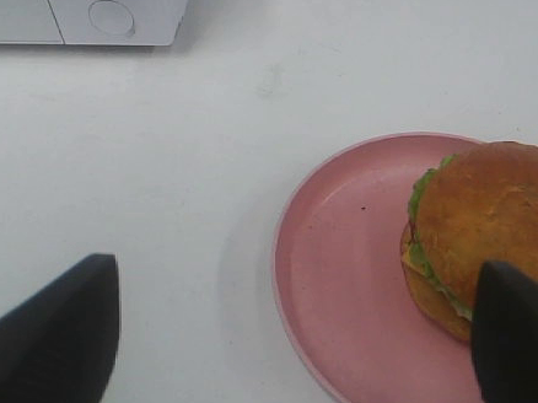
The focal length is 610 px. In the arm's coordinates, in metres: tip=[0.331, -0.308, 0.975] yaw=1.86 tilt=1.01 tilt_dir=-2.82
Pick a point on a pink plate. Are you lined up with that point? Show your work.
Pink plate: at (340, 285)
Going straight down, the gripper lands: below the picture
Error right in the picture ≈ 0.019 m
Error up in the picture ≈ 0.109 m
Picture right, in the arm's axes = (cos(yaw), sin(yaw)) = (cos(1.86), sin(1.86)) = (-0.285, 0.958)
Picture up, in the arm's axes = (-sin(yaw), cos(yaw)) = (-0.958, -0.285)
Move = error right × picture right + error up × picture up = 0.019 × (-0.285, 0.958) + 0.109 × (-0.958, -0.285) = (-0.110, -0.013) m
Goal = tip + move = (0.331, -0.308) + (-0.110, -0.013) = (0.221, -0.321) m
Distance to move = √((-0.110)² + (-0.013)²) = 0.111 m
Lined up (within 0.02 m)? 0.111 ≥ 0.02, so no
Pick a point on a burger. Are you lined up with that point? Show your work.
Burger: at (511, 236)
Going straight down, the gripper lands: below the picture
Error right in the picture ≈ 0.098 m
Error up in the picture ≈ 0.093 m
Picture right, in the arm's axes = (cos(yaw), sin(yaw)) = (cos(1.86), sin(1.86)) = (-0.285, 0.958)
Picture up, in the arm's axes = (-sin(yaw), cos(yaw)) = (-0.958, -0.285)
Move = error right × picture right + error up × picture up = 0.098 × (-0.285, 0.958) + 0.093 × (-0.958, -0.285) = (-0.117, 0.067) m
Goal = tip + move = (0.331, -0.308) + (-0.117, 0.067) = (0.214, -0.241) m
Distance to move = √((-0.117)² + 0.067²) = 0.135 m
Lined up (within 0.02 m)? 0.135 ≥ 0.02, so no
